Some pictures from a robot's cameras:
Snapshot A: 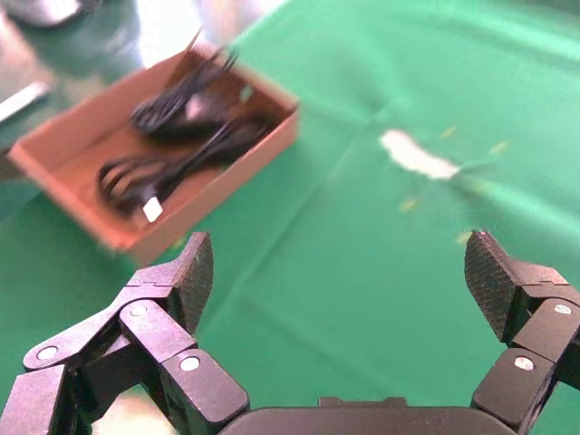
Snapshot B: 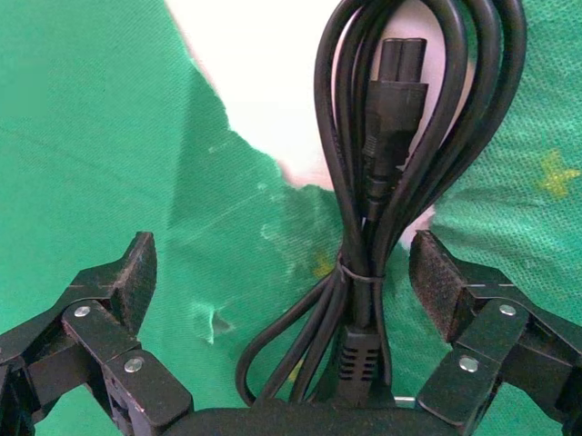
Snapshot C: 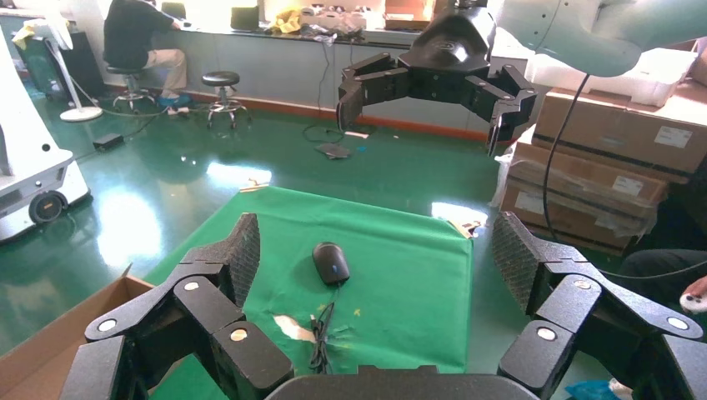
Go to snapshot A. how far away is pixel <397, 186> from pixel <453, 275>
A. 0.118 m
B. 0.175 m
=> A
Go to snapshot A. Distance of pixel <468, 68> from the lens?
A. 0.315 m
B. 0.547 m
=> B
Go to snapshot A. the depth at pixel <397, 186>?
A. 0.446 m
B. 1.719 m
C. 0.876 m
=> A
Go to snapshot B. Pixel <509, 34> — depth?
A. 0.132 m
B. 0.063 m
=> A
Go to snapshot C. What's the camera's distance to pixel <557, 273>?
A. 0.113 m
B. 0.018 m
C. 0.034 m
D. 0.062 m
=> A
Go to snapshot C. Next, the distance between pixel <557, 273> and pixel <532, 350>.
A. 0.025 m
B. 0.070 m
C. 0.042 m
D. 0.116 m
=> C
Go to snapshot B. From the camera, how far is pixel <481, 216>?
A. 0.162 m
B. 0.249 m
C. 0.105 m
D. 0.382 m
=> A
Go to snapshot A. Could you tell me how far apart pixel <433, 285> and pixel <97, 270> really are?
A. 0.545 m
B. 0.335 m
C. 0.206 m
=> B
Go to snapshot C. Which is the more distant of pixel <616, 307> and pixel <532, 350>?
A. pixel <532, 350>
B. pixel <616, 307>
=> B
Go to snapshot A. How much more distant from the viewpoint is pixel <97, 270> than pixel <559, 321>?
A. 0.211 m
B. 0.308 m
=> B
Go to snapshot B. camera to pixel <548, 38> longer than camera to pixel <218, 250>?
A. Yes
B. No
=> B
